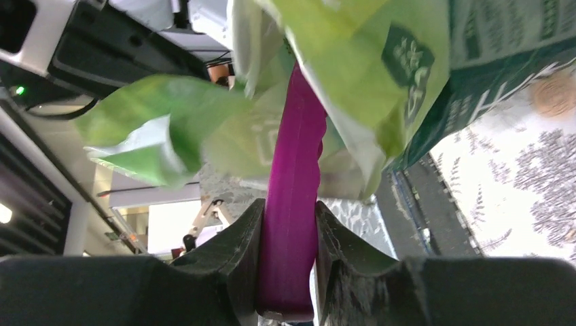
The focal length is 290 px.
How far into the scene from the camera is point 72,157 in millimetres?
3251

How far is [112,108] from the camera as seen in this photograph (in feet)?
0.573

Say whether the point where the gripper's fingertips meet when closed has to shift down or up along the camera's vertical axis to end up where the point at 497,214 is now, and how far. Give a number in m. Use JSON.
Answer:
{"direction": "down", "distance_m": 0.021}

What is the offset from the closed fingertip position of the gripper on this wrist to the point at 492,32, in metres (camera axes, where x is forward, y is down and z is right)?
(0.000, -0.087, 0.105)

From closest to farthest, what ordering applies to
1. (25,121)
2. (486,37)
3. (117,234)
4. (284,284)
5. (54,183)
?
(284,284) < (486,37) < (25,121) < (54,183) < (117,234)

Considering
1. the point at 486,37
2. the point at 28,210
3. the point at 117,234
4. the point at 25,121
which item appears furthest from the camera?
the point at 117,234

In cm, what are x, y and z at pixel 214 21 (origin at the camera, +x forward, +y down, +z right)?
(47.1, -23.4, -12.3)

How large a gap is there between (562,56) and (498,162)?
87 mm

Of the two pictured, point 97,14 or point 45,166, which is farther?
point 45,166

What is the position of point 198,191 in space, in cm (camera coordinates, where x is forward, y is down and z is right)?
(228.8, 19.3, -72.4)

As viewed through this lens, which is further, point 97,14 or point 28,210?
point 28,210

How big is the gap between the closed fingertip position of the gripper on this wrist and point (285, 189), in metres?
0.034

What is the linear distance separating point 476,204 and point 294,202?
0.692 feet

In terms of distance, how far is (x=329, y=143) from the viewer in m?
0.142

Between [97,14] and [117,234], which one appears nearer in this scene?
[97,14]

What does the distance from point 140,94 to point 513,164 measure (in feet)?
0.866

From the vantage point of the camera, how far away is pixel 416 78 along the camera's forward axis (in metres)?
0.138

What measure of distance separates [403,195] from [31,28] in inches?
14.53

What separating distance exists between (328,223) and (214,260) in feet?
0.149

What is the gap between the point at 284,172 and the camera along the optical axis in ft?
0.393

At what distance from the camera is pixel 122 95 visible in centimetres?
17.8

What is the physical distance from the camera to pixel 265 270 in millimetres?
105

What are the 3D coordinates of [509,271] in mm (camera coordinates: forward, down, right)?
(33, 12, 24)

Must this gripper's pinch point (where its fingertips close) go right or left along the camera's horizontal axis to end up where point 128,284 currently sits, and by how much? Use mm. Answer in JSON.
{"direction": "left", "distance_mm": 17}

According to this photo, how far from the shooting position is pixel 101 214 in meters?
3.942

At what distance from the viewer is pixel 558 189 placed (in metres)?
0.191

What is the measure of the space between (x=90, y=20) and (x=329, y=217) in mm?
225
